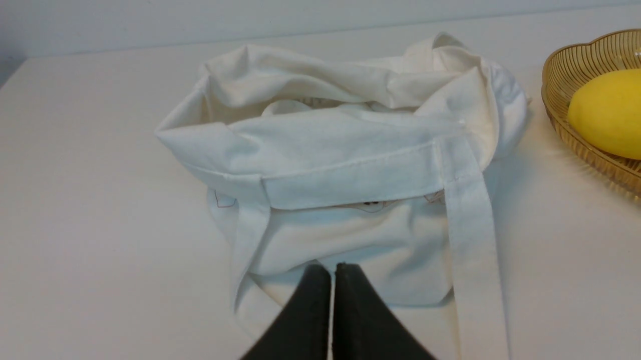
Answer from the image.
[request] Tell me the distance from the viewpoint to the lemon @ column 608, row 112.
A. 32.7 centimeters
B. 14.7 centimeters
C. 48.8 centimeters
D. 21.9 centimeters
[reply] A
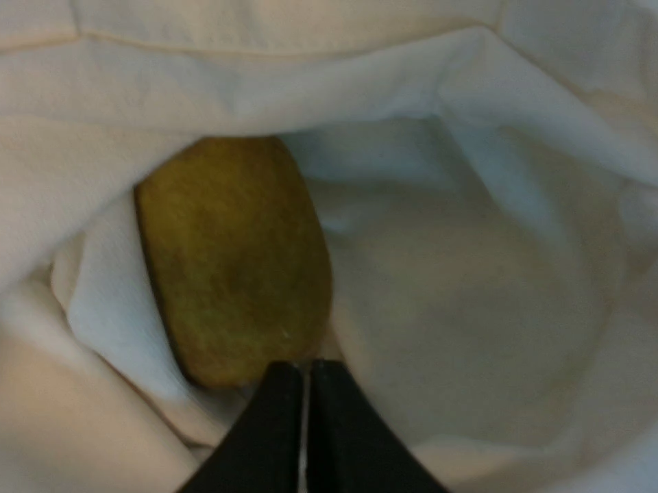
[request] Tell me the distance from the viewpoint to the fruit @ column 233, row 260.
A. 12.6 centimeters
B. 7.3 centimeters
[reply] A
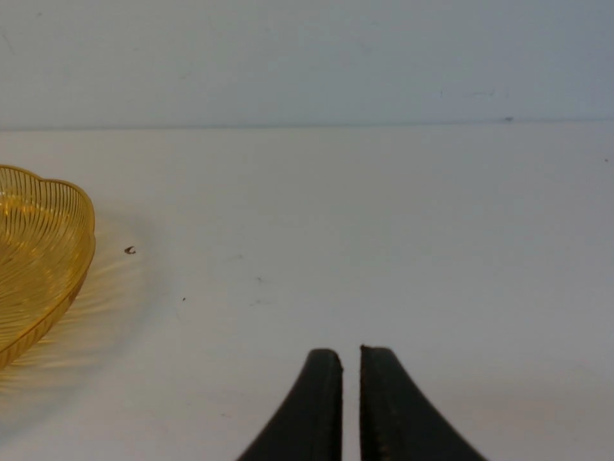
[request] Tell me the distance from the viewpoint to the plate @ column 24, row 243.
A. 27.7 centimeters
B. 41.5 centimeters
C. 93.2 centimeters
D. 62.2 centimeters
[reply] B
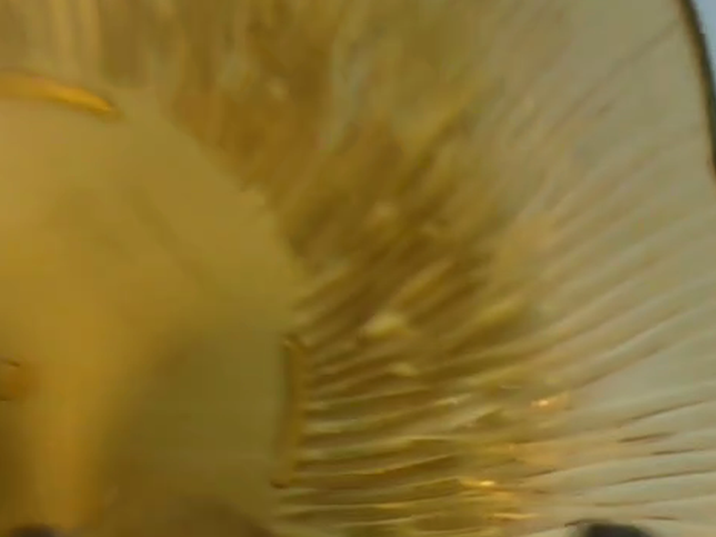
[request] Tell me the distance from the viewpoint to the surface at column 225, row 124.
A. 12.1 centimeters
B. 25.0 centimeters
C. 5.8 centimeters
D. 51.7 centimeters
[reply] B
